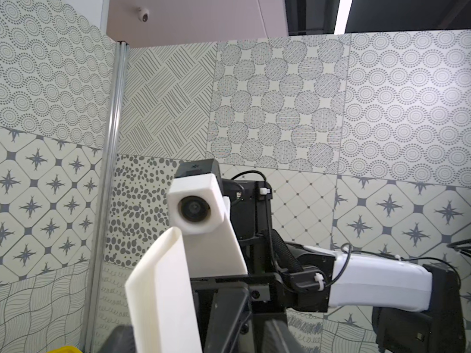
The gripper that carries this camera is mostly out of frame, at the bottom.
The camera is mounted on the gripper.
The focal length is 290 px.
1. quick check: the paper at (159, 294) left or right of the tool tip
left
